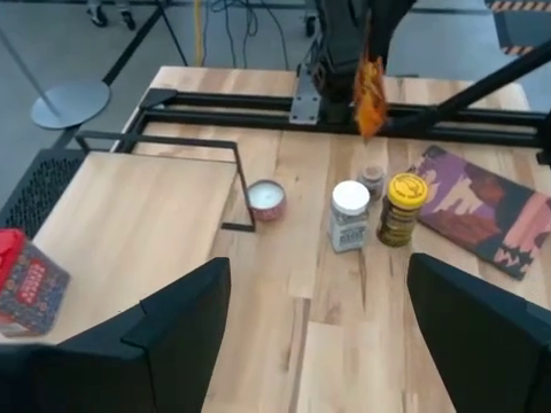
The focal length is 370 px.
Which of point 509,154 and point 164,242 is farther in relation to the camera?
point 509,154

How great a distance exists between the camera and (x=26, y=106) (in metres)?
2.02

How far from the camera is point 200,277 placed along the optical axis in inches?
3.55

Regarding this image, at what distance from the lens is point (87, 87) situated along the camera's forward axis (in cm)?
205.1

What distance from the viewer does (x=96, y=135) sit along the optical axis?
0.46 metres

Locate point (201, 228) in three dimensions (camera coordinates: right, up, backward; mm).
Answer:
(-78, -24, -395)

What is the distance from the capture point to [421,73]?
192.3 centimetres

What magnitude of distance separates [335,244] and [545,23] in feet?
7.99

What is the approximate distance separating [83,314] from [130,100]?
1.86 meters

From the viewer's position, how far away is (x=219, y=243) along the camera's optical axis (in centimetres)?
55.5

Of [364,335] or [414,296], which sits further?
[364,335]

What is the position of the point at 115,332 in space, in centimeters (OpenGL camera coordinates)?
(-2.7, -2.1, -6.4)

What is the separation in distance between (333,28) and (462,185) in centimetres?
30.9

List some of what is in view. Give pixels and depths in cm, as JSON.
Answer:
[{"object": "bench", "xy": [309, 356], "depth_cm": 44.8}]

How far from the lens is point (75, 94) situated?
6.635ft

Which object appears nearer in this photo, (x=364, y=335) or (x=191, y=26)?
(x=364, y=335)

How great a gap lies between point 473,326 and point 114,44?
2.71m

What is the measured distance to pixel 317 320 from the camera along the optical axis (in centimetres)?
47.3
